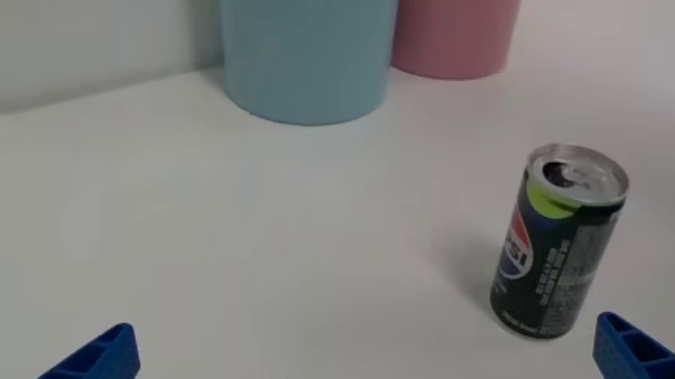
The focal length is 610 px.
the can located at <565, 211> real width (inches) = 2
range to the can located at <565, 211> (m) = 0.30
